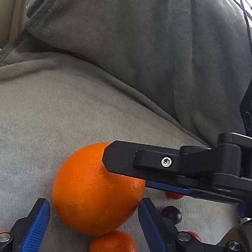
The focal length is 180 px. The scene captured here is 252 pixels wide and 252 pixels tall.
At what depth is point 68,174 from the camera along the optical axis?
10.2cm

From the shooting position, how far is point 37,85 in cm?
16.5

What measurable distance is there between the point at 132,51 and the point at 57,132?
13.7cm

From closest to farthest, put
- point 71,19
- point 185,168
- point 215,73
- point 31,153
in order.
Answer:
point 185,168
point 31,153
point 71,19
point 215,73

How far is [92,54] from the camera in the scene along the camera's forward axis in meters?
0.216

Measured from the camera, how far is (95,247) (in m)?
0.102

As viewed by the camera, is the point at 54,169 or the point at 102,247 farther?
the point at 54,169

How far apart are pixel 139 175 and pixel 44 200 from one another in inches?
2.36

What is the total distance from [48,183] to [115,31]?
0.587ft

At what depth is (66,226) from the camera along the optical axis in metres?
0.108

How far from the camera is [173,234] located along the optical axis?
0.240 feet

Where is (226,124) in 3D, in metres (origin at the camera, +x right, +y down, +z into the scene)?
(0.163, -0.008, 0.263)

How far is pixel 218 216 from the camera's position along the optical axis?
204 millimetres

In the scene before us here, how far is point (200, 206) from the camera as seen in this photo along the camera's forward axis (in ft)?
0.633

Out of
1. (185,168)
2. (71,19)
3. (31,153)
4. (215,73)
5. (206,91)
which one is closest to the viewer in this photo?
(185,168)

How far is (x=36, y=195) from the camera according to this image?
10.8cm

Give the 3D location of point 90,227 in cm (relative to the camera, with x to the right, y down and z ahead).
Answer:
(-2.0, 6.0, 9.5)

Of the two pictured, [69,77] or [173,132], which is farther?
[173,132]

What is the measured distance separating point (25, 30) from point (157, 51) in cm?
16.4

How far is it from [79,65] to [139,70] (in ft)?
0.253

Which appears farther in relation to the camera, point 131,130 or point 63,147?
point 131,130

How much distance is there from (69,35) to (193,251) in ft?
0.756

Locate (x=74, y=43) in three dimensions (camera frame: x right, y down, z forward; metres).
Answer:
(-0.058, -0.104, 0.202)
